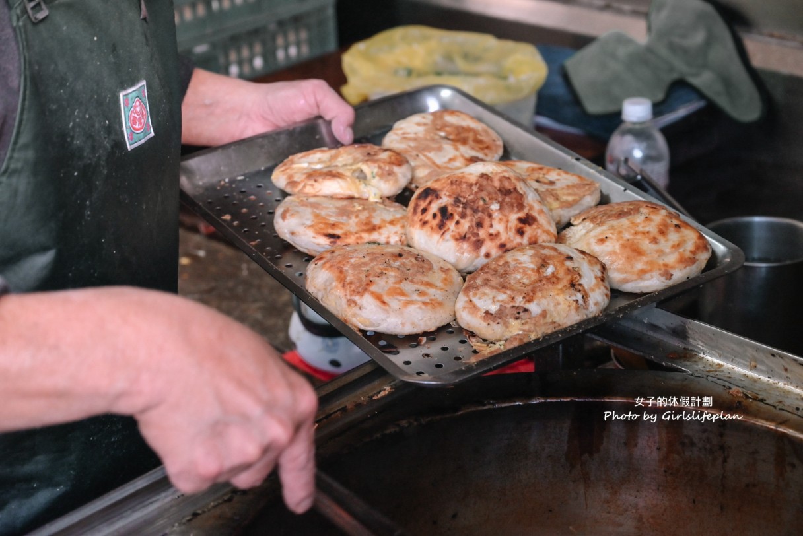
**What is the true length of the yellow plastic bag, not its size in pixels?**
roughly 26 cm

